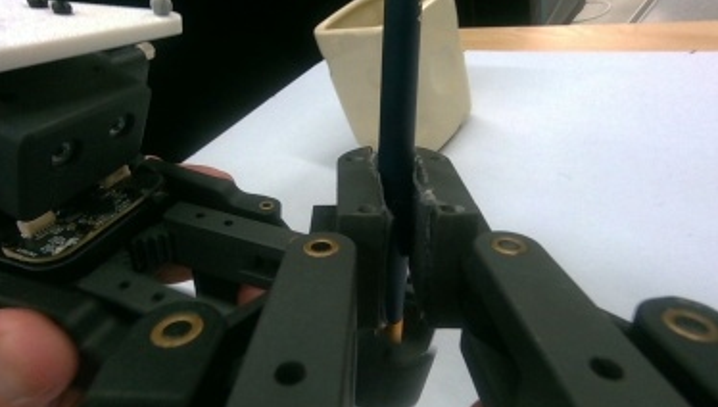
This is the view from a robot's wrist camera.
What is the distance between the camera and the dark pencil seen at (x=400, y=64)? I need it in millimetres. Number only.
90
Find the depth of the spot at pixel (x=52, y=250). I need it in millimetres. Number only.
106
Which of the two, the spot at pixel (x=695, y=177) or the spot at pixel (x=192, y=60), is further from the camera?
spot at pixel (x=192, y=60)
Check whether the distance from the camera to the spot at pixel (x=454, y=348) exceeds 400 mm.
Nope
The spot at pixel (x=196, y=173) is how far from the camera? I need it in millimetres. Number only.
145
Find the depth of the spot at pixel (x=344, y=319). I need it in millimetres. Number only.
57
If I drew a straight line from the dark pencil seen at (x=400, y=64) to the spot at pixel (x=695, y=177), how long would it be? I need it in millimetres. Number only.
230
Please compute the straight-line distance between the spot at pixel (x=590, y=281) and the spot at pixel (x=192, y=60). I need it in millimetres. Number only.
947
